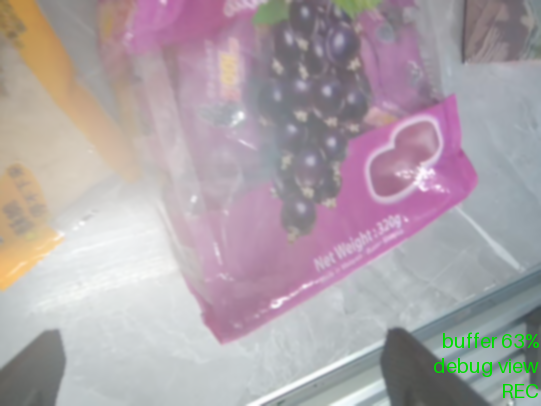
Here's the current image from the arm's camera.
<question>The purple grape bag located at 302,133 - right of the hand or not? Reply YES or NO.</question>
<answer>YES</answer>
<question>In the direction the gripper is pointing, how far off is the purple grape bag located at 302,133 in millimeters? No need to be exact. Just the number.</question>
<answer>51</answer>
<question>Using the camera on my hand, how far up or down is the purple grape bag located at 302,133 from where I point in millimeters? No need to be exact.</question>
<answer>up 40</answer>
